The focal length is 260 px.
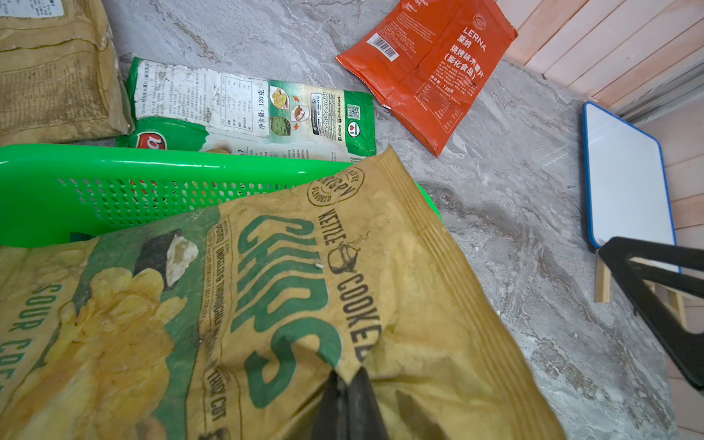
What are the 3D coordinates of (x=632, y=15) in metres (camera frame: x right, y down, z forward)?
(0.498, -0.339, 0.484)

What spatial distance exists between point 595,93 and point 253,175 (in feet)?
2.594

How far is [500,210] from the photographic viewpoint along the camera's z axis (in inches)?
15.99

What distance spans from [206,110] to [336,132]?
15.3cm

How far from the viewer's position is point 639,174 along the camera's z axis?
0.511 metres

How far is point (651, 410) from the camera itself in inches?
15.49

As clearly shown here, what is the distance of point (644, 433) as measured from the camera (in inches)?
14.90

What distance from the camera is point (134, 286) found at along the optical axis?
0.527ft

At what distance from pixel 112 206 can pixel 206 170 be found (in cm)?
9.0

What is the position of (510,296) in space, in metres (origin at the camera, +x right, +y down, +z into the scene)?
(0.225, 0.102, 0.372)

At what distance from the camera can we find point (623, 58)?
0.549 metres

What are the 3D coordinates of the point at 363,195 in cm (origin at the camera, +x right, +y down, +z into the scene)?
(0.6, -1.1, 13.5)

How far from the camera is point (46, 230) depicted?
0.215 metres

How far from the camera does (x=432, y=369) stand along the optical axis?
0.291ft

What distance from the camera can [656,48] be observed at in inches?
20.71

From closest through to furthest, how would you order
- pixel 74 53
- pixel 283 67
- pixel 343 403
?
pixel 343 403 → pixel 74 53 → pixel 283 67

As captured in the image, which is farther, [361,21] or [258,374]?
[361,21]

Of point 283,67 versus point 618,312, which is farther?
point 618,312

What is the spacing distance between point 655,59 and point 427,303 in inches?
31.65

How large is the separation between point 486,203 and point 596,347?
260mm

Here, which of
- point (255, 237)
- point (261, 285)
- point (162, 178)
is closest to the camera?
point (261, 285)

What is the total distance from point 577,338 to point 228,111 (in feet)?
1.844

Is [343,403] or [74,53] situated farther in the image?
[74,53]
